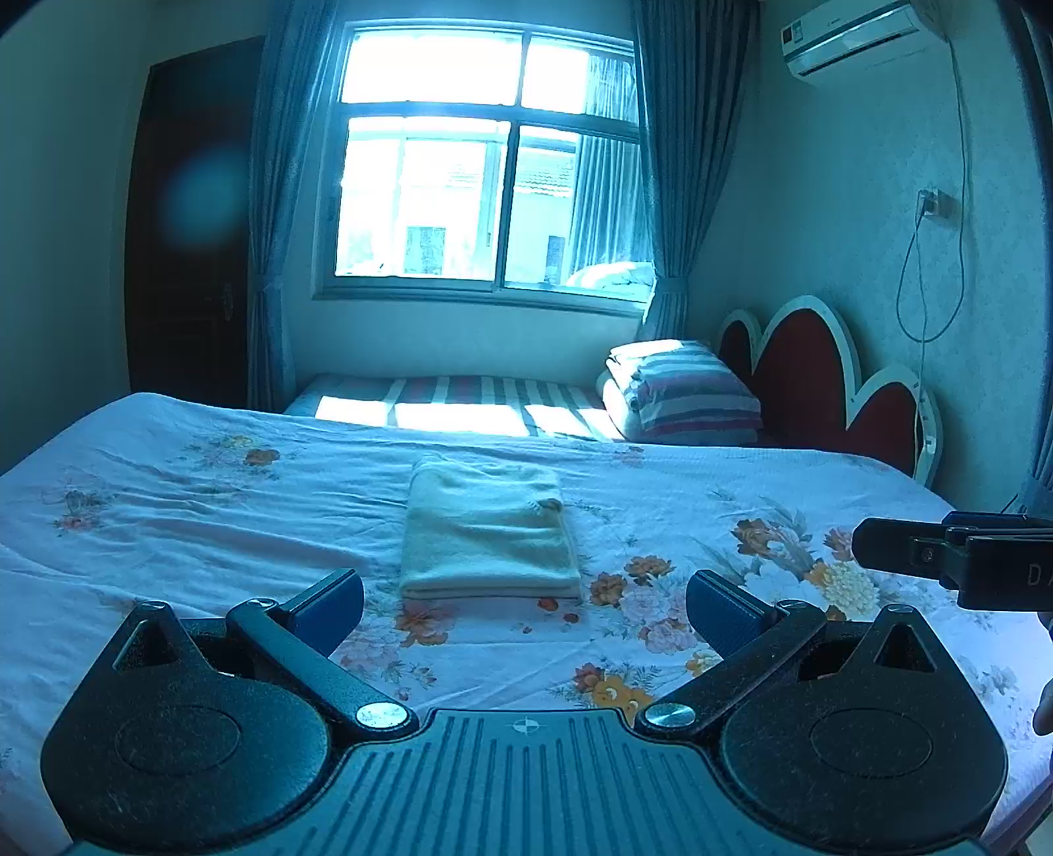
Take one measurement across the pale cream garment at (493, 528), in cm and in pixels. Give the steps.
Actual size ≈ 17.3 cm
Opposite edges: (404, 528), (566, 528)
Apparent size = 566 - 404 = 162 px
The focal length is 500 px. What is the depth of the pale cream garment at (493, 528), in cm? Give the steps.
Depth = focal length · actual size / apparent size = 500 · 17.3 / 162 = 53.4 cm
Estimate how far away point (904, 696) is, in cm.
5.4
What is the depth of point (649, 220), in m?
2.06
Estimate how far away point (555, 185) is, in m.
2.11
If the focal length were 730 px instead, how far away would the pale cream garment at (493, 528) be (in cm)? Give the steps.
Depth = focal length · actual size / apparent size = 730 · 17.3 / 162 = 78.0 cm
